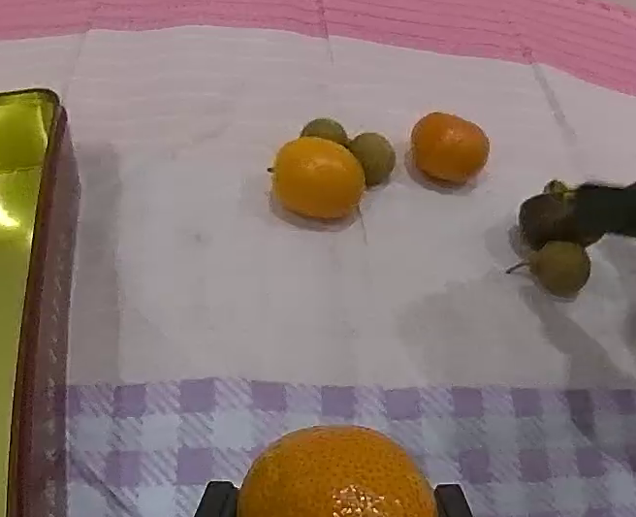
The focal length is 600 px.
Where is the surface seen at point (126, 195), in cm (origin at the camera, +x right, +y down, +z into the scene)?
(-8.8, -3.1, 26.7)

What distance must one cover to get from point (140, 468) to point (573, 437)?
16.8 cm

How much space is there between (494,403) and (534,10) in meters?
0.366

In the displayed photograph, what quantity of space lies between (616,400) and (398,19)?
29.6 cm

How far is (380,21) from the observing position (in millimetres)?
397

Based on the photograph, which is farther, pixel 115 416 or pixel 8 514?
pixel 115 416

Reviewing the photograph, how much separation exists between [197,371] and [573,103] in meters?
0.302

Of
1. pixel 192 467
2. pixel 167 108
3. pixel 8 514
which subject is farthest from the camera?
pixel 167 108

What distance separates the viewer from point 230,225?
0.262 meters

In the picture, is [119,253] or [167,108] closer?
[119,253]

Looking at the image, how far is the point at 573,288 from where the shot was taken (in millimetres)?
259

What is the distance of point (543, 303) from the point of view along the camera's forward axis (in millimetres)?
258

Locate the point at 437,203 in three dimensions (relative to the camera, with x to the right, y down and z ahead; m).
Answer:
(0.058, -0.028, 0.288)

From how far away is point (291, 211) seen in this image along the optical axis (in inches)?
10.67

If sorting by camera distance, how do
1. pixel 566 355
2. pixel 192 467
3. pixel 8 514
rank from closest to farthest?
pixel 8 514 → pixel 192 467 → pixel 566 355

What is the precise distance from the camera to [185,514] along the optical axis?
181 mm

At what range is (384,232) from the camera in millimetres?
271

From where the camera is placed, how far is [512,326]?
248 millimetres

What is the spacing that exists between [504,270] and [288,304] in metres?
0.103

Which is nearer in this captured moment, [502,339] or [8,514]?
[8,514]

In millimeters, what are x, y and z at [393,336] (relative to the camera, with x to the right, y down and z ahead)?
(30, 31, 236)

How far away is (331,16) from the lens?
0.393 m

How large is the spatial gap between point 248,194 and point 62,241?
88 millimetres
